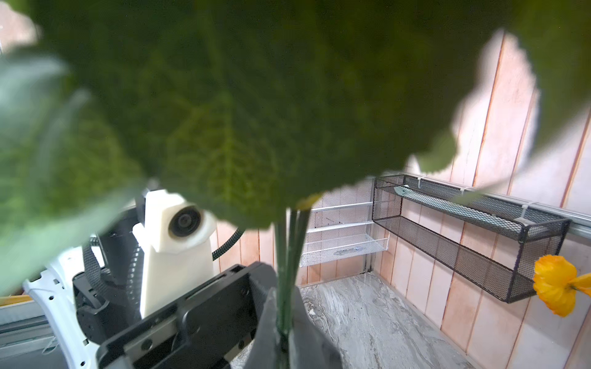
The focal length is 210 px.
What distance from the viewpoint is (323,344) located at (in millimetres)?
65

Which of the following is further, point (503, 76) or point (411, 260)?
point (411, 260)

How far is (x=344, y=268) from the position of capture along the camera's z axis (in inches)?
33.34

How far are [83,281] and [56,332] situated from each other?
0.647 ft

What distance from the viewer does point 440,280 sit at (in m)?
0.595

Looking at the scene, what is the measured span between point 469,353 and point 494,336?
0.089 metres

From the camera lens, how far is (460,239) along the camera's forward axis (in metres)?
0.539

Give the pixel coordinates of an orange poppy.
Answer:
(556, 285)

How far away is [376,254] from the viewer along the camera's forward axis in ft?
2.737

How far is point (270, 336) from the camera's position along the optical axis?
65mm

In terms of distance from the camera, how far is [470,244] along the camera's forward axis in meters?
0.521

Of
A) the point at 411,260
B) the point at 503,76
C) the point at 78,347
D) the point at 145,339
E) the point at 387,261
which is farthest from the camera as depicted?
the point at 387,261

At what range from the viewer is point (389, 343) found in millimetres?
542

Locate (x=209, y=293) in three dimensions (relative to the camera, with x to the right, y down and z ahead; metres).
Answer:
(-0.050, 0.075, 0.146)

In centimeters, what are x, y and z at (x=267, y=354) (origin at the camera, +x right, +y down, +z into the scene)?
(-0.4, 4.7, 5.9)

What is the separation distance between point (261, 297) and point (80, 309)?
20.3 centimetres

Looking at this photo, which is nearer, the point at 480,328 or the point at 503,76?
the point at 503,76

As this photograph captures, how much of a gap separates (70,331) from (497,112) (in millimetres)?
893
